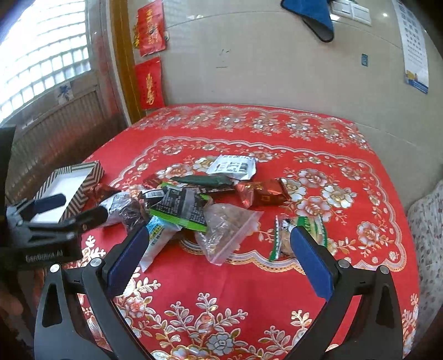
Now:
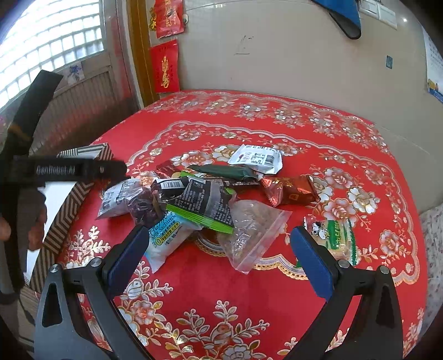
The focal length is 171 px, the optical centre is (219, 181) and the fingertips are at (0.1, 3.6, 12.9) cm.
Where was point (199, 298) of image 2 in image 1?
[183, 292]
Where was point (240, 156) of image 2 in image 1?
[217, 166]
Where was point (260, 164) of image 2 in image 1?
[235, 171]
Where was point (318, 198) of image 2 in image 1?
[289, 198]
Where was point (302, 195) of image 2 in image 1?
[273, 196]
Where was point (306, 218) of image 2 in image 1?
[279, 217]
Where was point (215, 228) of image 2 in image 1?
[190, 228]
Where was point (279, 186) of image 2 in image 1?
[251, 190]
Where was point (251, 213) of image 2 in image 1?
[223, 214]
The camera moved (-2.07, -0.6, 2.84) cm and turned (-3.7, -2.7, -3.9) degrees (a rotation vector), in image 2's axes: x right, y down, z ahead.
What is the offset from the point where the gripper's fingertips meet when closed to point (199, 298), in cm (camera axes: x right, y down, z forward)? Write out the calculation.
Match in image 1: (183, 292)
Lens distortion: too large to triangulate
Depth by eye: about 13.8 cm
Right of the camera: about -2.0 cm
Down from the camera: about 11.5 cm
Offset = (right, down, depth) - fingertips = (-2.0, 11.5, 13.8) - (0.1, 3.6, 12.9) = (-2.1, 7.9, 0.9) cm
Would closing now pinch that exact spot? no
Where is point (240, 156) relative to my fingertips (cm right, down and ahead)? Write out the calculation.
Match in image 1: (217, 166)
Lens distortion: small
Corrected for the turn = (217, 166) rotated by (3.7, 2.7, 3.9) degrees = (226, 155)
Parallax in x = 226 - 240 = -14 px
Pixels from centre = 226 - 219 = 7 px
Depth = (focal length * move right - pixels from centre * move ahead) / parallax = (171 * (-2.07) - 7 * 2.84) / (-14) = (-353.97 - 19.88) / (-14) = -373.85 / (-14) = 26.7 cm
Right of the camera = (x - centre x) * depth / focal length = (240 - 219) * 26.7 / 171 = 3.3 cm
Down from the camera = (y - centre y) * depth / focal length = (156 - 181) * 26.7 / 171 = -3.9 cm
Offset = (right, down, depth) - fingertips = (3.3, -3.9, 26.7) - (0.1, 3.6, 12.9) = (3.2, -7.5, 13.8) cm
Would closing now pinch that exact spot? no
